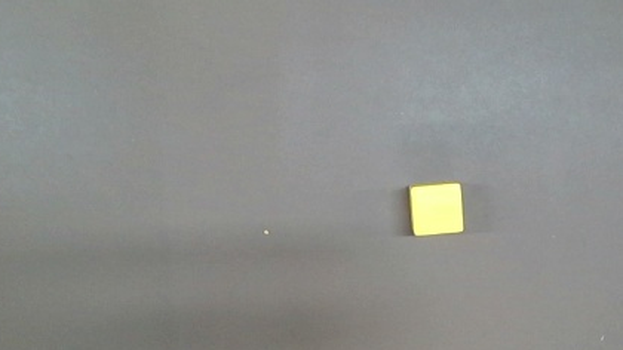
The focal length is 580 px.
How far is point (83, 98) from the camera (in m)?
0.606
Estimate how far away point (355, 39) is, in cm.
59.8
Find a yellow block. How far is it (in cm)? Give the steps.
Location: (435, 202)
Opposite edges: (411, 210), (462, 206)
Size in pixels = √((462 − 411)² + (210 − 206)²) = 51 px
Real size ≈ 5.1 cm
Depth = focal length × real size / size in pixels = 580 × 5.1 / 51 = 58.0 cm
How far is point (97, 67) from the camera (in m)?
0.601
